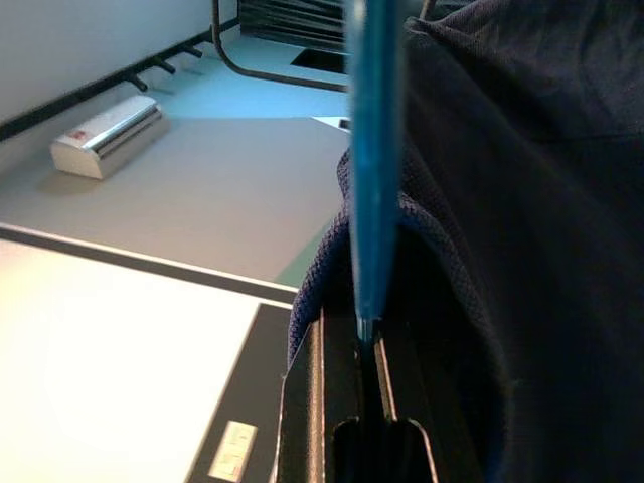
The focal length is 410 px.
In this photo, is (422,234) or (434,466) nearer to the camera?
(434,466)

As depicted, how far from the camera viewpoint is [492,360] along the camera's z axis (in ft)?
0.275

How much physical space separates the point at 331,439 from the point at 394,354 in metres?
0.019

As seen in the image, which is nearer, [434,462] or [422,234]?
[434,462]

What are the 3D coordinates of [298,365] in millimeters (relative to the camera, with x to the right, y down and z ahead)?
(-4, 24, 72)

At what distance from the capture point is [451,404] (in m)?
0.066

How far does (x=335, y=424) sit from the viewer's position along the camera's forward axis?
0.062 m

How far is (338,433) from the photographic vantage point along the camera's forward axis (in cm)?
6.2

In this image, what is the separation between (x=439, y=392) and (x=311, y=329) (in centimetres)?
2.5

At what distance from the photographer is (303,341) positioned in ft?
0.245

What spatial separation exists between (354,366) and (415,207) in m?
0.033

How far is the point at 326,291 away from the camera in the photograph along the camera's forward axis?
8.2 centimetres

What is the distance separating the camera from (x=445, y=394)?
67mm

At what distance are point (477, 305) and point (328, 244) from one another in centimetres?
3.3

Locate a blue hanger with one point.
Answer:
[370,151]

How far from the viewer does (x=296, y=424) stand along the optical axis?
64 millimetres

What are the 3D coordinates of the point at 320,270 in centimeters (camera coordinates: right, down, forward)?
(0.0, 0.8, 8.1)
